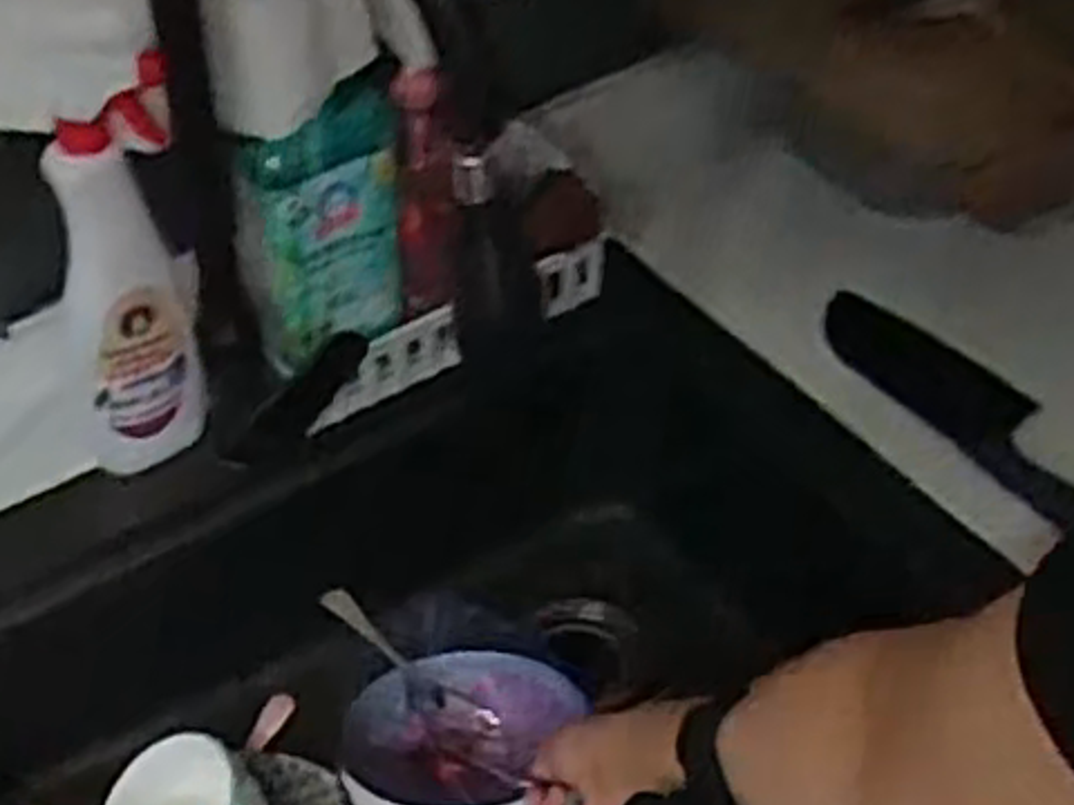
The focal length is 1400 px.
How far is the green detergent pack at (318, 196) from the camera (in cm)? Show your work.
Opposite edges: (353, 74), (375, 339)
True size ~ 17.5 cm
Size in pixels = sqrt((375 - 353)**2 + (339 - 74)**2) = 266 px
Distance from the camera = focal length * true size / size in pixels = 1400 * 17.5 / 266 = 92.1 cm
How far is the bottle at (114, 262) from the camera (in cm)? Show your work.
Opposite edges: (103, 105), (153, 468)
True size ~ 23.0 cm
Size in pixels = sqrt((153 - 103)**2 + (468 - 105)**2) = 366 px
Distance from the camera = focal length * true size / size in pixels = 1400 * 23.0 / 366 = 88.0 cm
